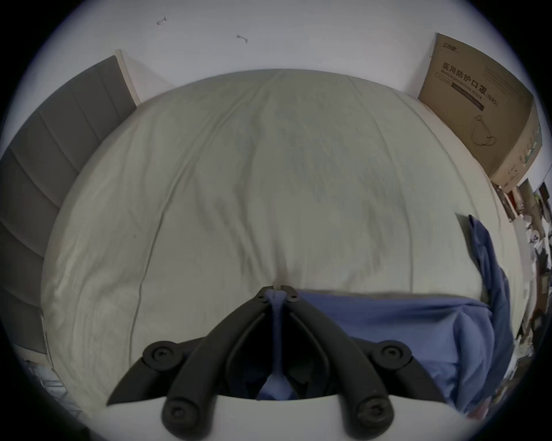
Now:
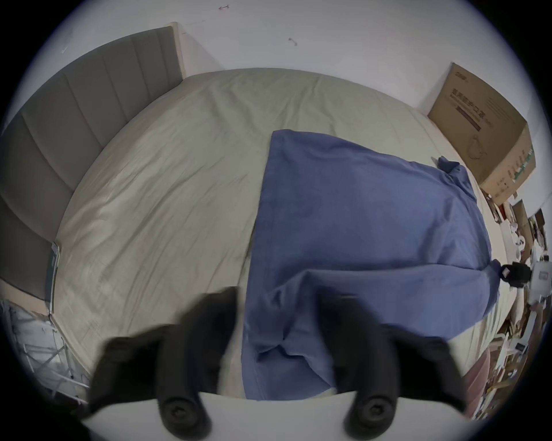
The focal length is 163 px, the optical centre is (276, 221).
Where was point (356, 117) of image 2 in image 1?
[311, 120]
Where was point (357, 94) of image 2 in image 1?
[322, 85]
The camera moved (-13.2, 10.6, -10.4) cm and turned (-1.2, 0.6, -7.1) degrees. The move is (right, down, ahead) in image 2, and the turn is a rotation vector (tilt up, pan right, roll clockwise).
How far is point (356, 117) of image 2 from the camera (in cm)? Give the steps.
Match in image 1: (311, 120)
Lens distortion: too large to triangulate
Depth by eye: about 33.3 cm
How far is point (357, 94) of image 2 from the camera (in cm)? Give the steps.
Match in image 1: (322, 85)
Lens distortion: too large to triangulate
Depth by eye: about 45.6 cm
